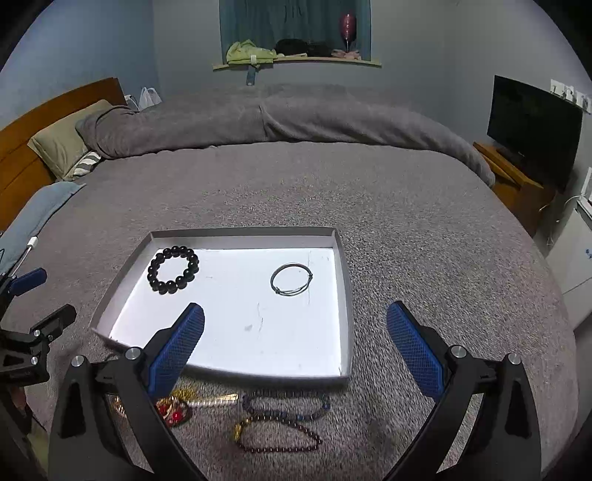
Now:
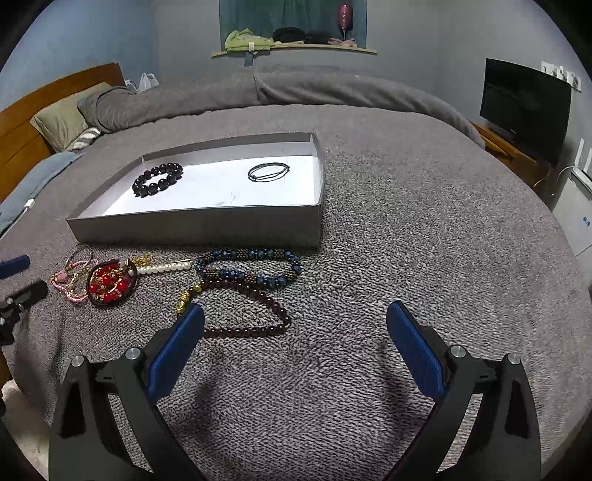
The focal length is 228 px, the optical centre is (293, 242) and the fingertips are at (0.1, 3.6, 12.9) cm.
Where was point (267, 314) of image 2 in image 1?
[304, 438]
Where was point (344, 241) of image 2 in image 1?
[365, 379]
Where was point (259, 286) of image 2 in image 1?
[297, 420]
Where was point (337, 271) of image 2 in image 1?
[358, 406]
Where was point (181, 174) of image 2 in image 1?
[197, 264]
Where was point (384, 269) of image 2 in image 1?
[394, 403]
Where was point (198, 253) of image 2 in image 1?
[240, 388]
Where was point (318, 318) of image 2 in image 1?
[342, 440]
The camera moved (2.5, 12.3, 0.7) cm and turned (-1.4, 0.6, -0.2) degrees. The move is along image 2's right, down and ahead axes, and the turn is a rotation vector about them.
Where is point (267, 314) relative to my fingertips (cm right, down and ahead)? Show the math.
Same point in image 1: (304, 438)
Lens distortion: too large to triangulate
Estimated depth ≈ 14.3 cm
Right of the camera ≈ -1.7 cm
Down from the camera ≈ 4.7 cm
From the fingertips = (right, down, depth) - fingertips = (-1.7, 4.7, 14.3) - (0.1, 3.6, 12.9) = (-1.8, 1.1, 1.4) cm
If I closed now, would that point be between the fingertips? maybe
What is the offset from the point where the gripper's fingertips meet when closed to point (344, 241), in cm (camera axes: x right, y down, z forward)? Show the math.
Same point in image 1: (365, 379)
Lens distortion: too large to triangulate
Estimated depth ≈ 17.4 cm
Right of the camera = (x - centre x) × depth / focal length = (344 - 293) × 17.4 / 228 = 3.9 cm
Down from the camera = (y - centre y) × depth / focal length = (241 - 242) × 17.4 / 228 = -0.1 cm
From the fingertips = (right, down, depth) - fingertips = (3.9, -0.1, 17.4) - (0.1, 3.6, 12.9) = (3.8, -3.7, 4.5) cm
If I closed now, would that point be between the fingertips? no
